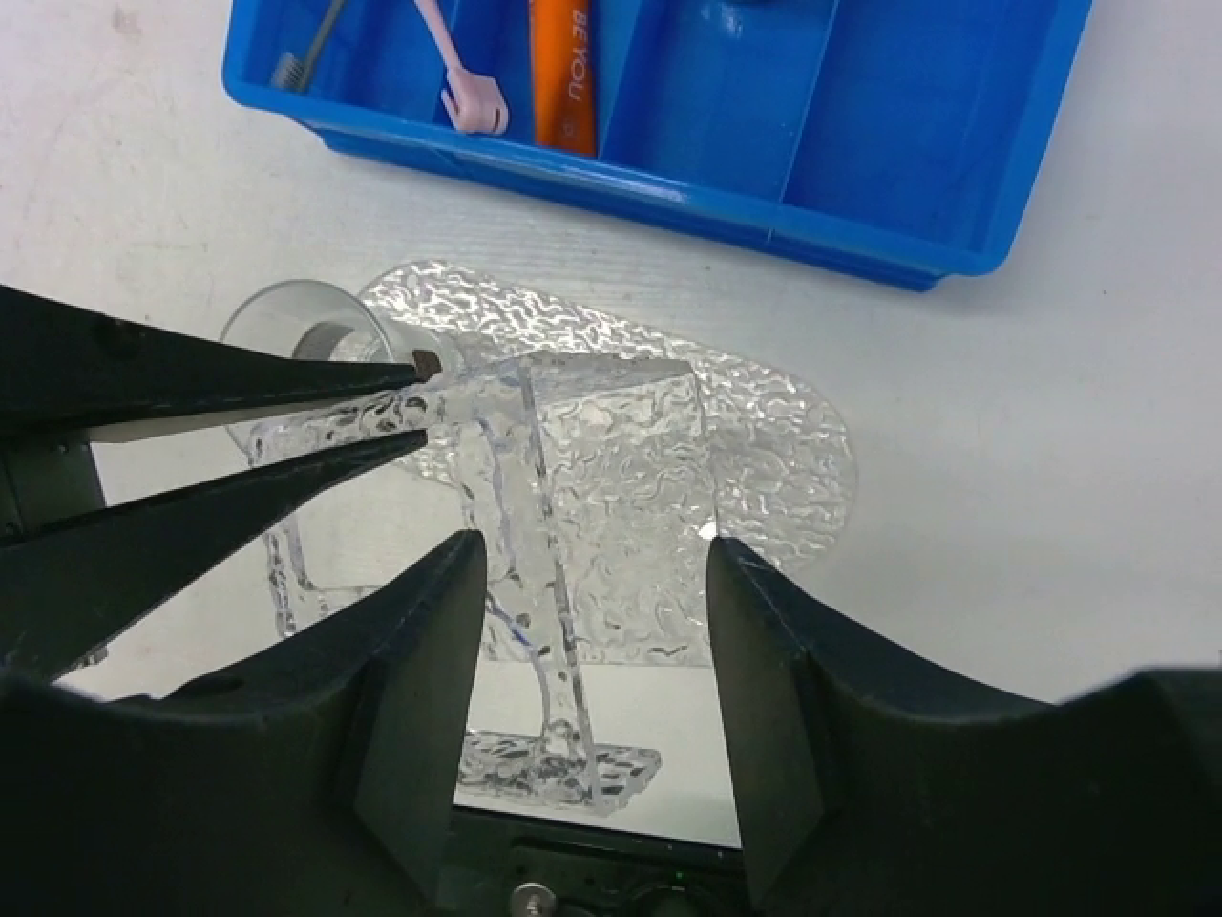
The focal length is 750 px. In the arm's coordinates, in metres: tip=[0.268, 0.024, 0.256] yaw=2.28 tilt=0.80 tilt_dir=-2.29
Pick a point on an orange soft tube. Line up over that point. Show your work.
Orange soft tube: at (562, 67)
Spot straight below the gripper: (667, 454)
Error right in the picture ~ -0.051 m
Error up in the picture ~ 0.188 m
Picture right, in the arm's axes = (cos(yaw), sin(yaw)) = (cos(2.28), sin(2.28)) = (-0.651, 0.759)
Picture up, in the arm's axes = (-sin(yaw), cos(yaw)) = (-0.759, -0.651)
Move = error right * picture right + error up * picture up = -0.051 * (-0.651, 0.759) + 0.188 * (-0.759, -0.651) = (-0.109, -0.161) m
Target = tip + move = (0.268, 0.024) + (-0.109, -0.161) = (0.159, -0.137) m
Length of the move = sqrt((-0.109)**2 + (-0.161)**2) = 0.194 m
Lined up before moving (within 0.02 m)? 0.194 >= 0.02, so no
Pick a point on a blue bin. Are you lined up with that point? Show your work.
Blue bin: at (863, 138)
Spot straight below the gripper: (667, 454)
Error right in the picture ~ 0.096 m
Error up in the picture ~ 0.160 m
Picture right, in the arm's axes = (cos(yaw), sin(yaw)) = (cos(2.28), sin(2.28)) = (-0.651, 0.759)
Picture up, in the arm's axes = (-sin(yaw), cos(yaw)) = (-0.759, -0.651)
Move = error right * picture right + error up * picture up = 0.096 * (-0.651, 0.759) + 0.160 * (-0.759, -0.651) = (-0.184, -0.031) m
Target = tip + move = (0.268, 0.024) + (-0.184, -0.031) = (0.084, -0.007) m
Length of the move = sqrt((-0.184)**2 + (-0.031)**2) = 0.187 m
Lined up (within 0.02 m)? 0.187 >= 0.02, so no
